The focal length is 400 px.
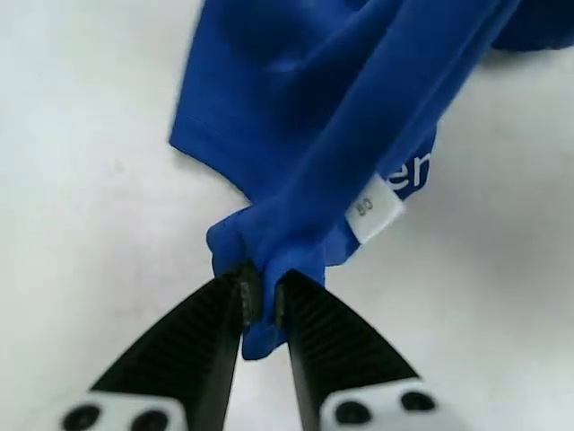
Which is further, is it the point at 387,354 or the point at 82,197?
the point at 82,197

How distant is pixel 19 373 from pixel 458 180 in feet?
0.973

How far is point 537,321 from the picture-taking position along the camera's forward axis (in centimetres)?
17.8

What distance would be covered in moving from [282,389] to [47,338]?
16.0cm

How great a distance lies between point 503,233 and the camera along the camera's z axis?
0.182 m

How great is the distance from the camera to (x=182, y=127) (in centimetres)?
21.6

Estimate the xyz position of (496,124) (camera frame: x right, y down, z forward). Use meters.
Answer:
(0.094, -0.041, 0.182)

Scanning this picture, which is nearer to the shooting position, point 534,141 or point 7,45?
point 534,141

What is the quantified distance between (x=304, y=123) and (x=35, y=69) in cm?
18.6

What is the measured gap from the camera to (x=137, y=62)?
0.236 meters

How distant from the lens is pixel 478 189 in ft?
0.605

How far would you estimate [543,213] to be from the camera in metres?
0.177

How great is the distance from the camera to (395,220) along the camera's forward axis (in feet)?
0.641

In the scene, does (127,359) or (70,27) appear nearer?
(127,359)

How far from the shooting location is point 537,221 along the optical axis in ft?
0.583

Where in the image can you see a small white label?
(374,208)

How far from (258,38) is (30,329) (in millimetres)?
232

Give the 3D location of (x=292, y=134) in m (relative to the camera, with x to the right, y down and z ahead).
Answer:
(0.003, -0.040, 0.200)
